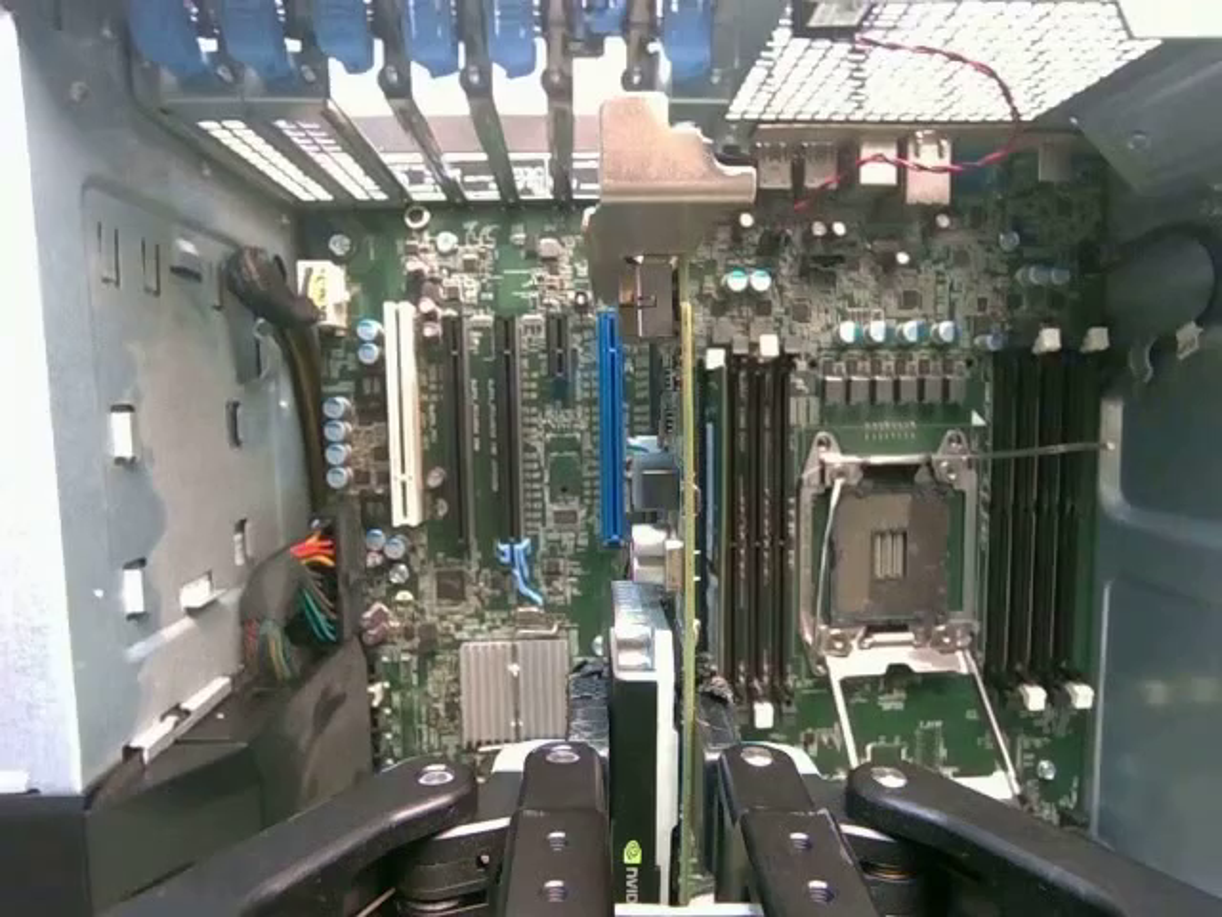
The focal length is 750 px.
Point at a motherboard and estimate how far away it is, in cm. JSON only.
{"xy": [514, 480], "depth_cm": 29.9}
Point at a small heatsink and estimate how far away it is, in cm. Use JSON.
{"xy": [514, 688], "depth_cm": 31.0}
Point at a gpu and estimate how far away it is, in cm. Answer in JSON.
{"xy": [648, 726], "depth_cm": 12.3}
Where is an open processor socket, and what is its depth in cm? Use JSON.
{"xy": [890, 554], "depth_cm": 31.6}
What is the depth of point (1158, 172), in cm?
24.4
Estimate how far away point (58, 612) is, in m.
0.16
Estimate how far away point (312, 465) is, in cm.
29.7
